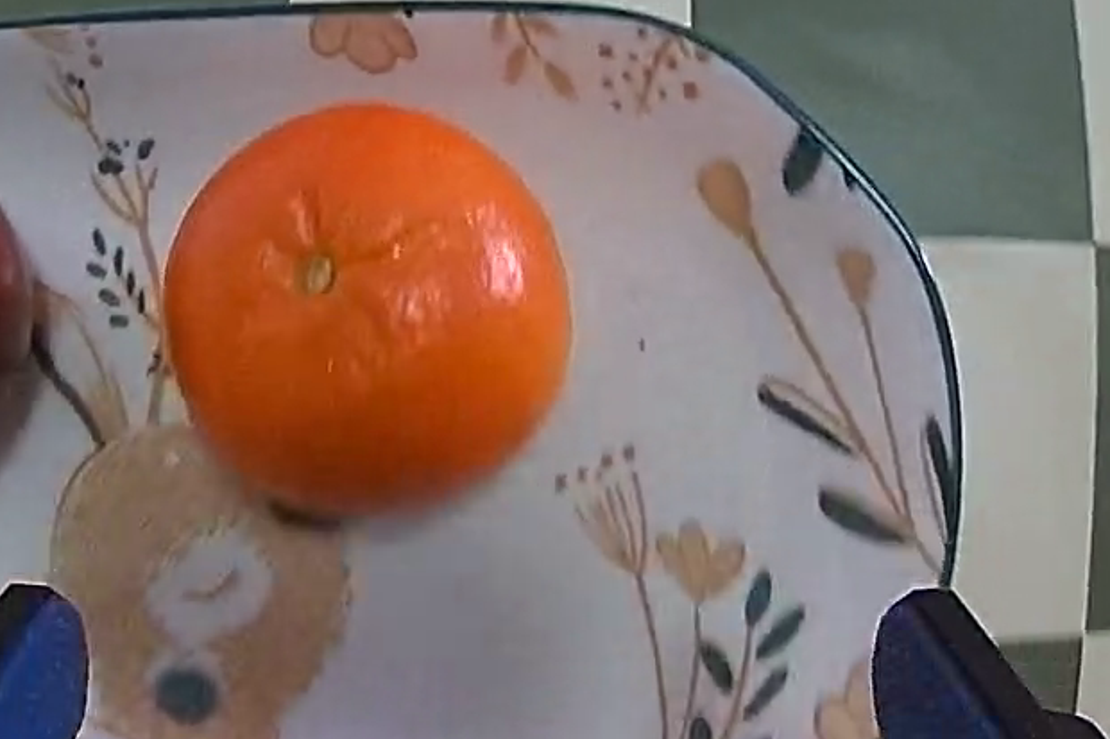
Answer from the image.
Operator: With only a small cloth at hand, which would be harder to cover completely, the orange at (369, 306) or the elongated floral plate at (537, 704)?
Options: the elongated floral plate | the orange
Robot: the elongated floral plate
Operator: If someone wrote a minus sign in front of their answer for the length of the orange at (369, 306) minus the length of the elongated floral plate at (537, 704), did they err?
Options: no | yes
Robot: no
